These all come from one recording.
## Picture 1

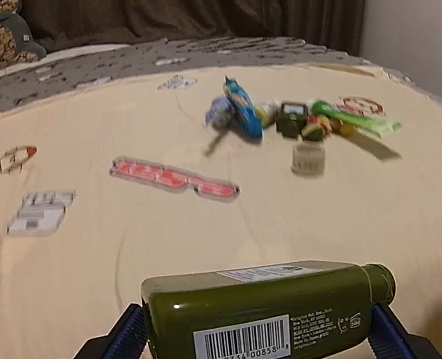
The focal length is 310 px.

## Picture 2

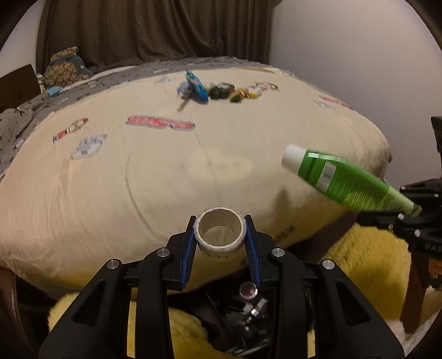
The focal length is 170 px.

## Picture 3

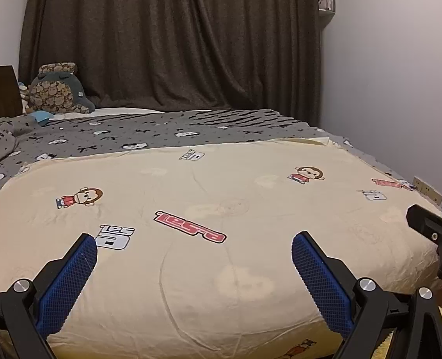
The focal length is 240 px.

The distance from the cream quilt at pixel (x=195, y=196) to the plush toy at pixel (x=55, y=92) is 1567 millimetres.
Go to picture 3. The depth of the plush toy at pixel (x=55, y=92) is 1362 millimetres.
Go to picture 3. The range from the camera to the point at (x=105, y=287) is 281 millimetres.
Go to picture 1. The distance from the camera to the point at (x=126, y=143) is 375 millimetres.
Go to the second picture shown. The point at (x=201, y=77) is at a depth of 537 millimetres.
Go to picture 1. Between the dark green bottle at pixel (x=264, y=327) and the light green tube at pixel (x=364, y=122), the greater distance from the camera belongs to the light green tube.
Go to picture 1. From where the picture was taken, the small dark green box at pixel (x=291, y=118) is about 385 millimetres away.
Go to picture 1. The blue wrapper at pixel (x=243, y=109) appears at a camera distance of 359 millimetres.
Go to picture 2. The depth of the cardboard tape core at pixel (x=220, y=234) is 122 millimetres.
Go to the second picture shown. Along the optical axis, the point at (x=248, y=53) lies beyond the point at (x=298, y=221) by 1252 millimetres.
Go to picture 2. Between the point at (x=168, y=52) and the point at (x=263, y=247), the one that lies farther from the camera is the point at (x=168, y=52).
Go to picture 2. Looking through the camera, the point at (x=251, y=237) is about 90 millimetres away.
